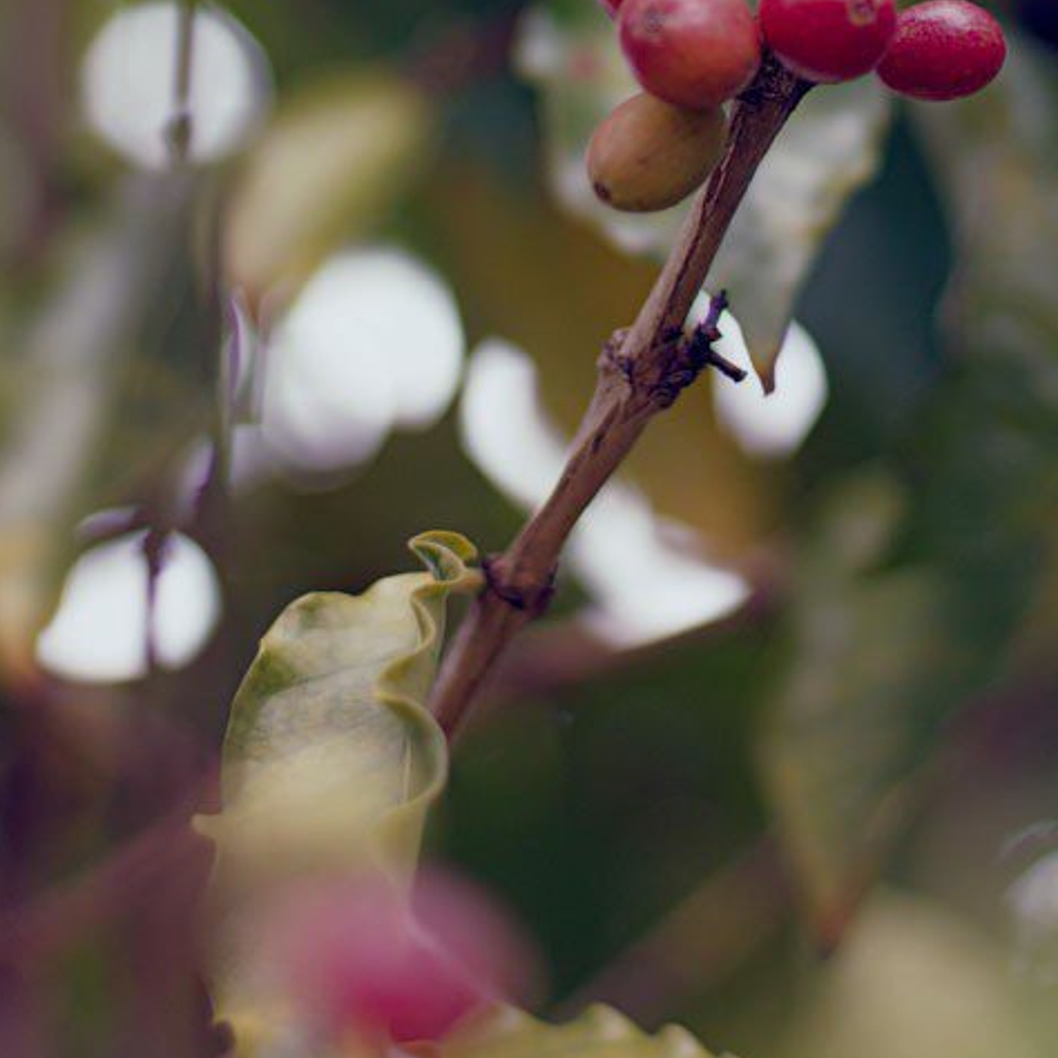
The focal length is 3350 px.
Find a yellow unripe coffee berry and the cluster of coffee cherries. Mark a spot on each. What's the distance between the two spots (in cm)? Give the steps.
Yellow unripe coffee berry: at (652, 152), depth ≈ 32.2 cm
Cluster of coffee cherries: at (731, 45), depth ≈ 31.0 cm
Gap across the image ≈ 1.2 cm
Depth gap = 32.2 - 31.0 = 1.2 cm
Distance = √(gap across the image² + depth gap²) = √(1.2² + 1.2²) = 1.7 cm
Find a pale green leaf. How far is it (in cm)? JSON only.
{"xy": [326, 802], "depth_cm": 31.2}
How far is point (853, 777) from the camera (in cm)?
47.7
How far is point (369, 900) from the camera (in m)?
0.310
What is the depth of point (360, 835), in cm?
30.8
